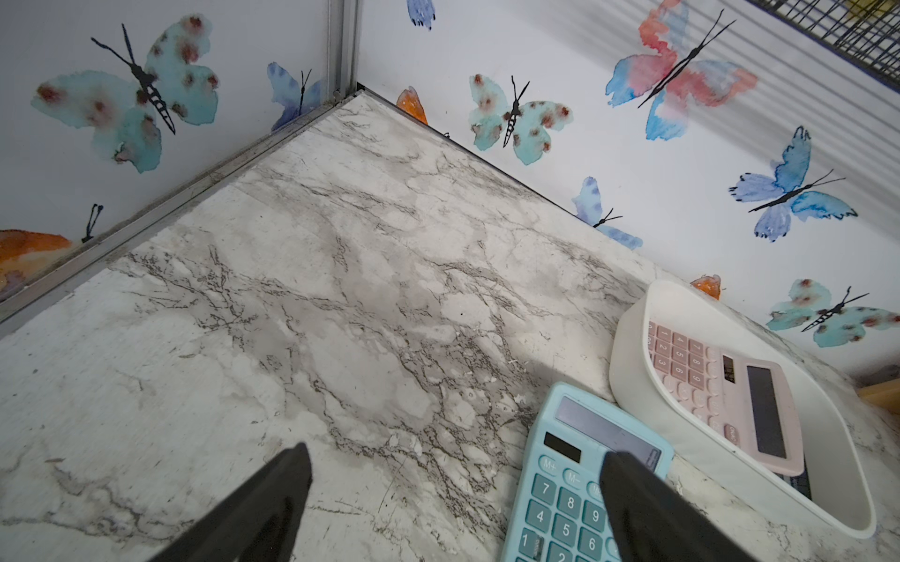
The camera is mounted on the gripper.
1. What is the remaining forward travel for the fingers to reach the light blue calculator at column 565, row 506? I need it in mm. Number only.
78
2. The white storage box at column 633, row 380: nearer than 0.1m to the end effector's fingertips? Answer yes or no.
No.
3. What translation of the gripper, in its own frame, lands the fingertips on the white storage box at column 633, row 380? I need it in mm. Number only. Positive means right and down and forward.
(+167, +118, +162)
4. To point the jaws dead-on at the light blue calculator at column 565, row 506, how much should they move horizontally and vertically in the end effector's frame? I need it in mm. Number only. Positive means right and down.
(+82, +155)
